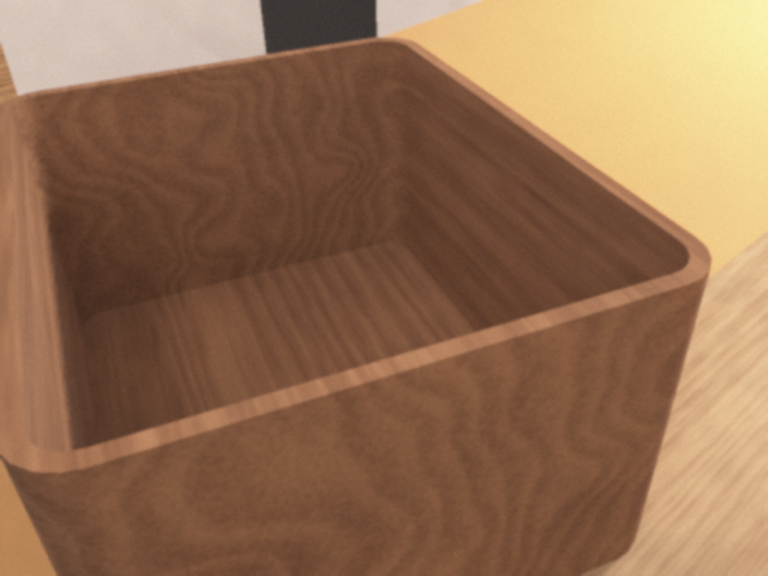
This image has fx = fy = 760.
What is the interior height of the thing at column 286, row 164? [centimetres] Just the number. 13
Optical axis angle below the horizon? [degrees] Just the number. 36
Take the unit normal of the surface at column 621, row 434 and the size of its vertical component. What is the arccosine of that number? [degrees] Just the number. 90
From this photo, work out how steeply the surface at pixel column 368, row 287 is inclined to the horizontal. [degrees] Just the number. 0
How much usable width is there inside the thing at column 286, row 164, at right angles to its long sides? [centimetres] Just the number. 19
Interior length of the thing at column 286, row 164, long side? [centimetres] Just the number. 23
